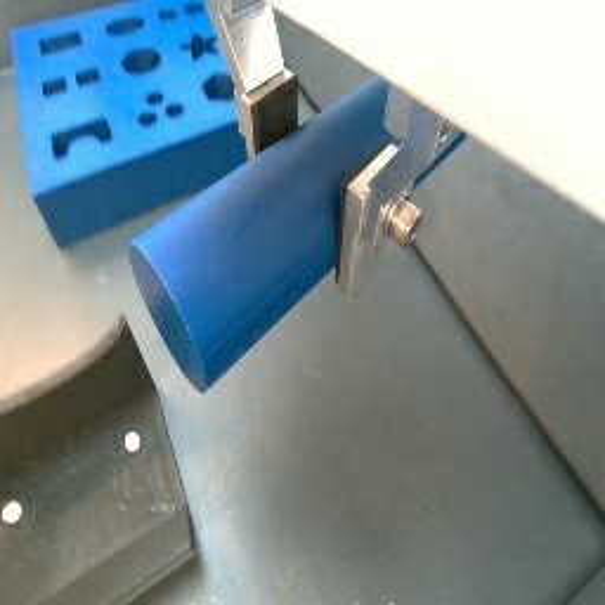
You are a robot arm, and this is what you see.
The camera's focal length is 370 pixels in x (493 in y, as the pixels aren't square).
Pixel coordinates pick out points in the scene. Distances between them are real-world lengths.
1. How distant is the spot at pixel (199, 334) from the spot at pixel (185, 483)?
18.6 cm.
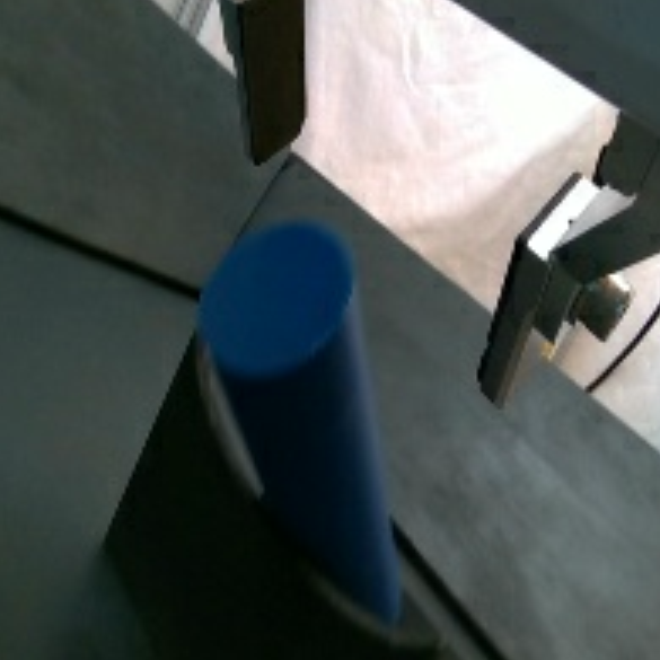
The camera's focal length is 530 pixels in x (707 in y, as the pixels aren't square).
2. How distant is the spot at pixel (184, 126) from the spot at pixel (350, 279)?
44.8 cm.
